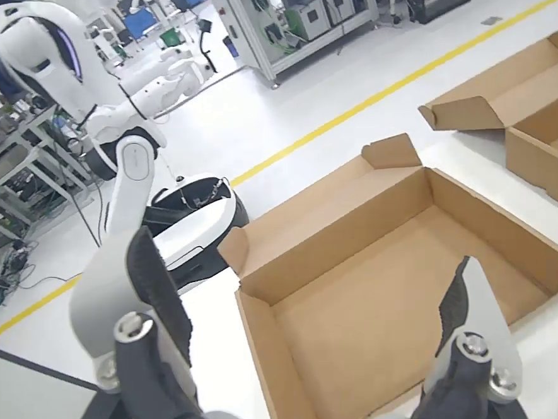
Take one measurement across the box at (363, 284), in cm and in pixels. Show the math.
Actual size ≈ 32.2 cm
Edges: (253, 354), (492, 203)
Apparent size = sqrt((492 - 253)^2 + (354 - 203)^2) = 283 px
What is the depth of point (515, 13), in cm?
209.0
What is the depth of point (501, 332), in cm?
8.9
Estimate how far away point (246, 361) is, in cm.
42.5
